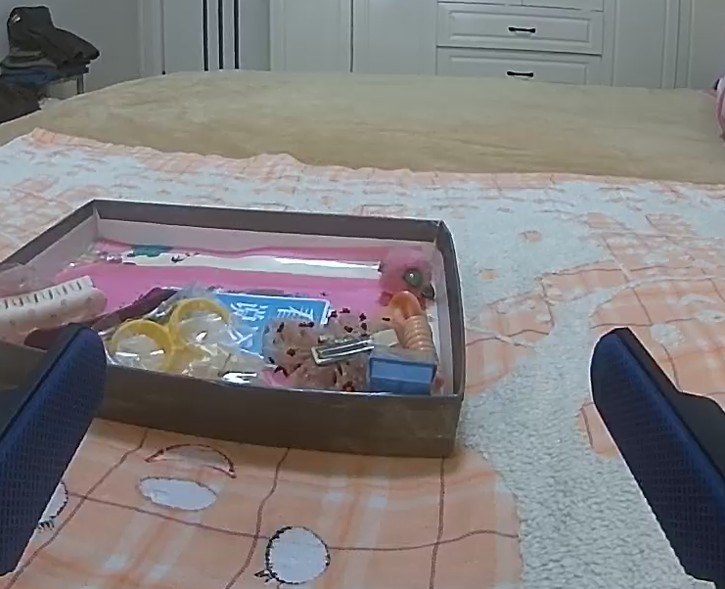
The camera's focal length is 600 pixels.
Operator: closer one? the surface at <136, 391> / the surface at <712, 16>
Robot: That's the surface at <136, 391>.
Operator: What depth does the camera see the surface at <221, 106> at? A rough figure will do.
Robot: Looks like 116 centimetres.
Operator: The surface at <354, 572> — depth? A rough figure will do.
Robot: 22 centimetres from the camera.
Operator: distance from camera to the surface at <160, 330>? A rough figure will do.
Robot: Somewhere near 32 centimetres.
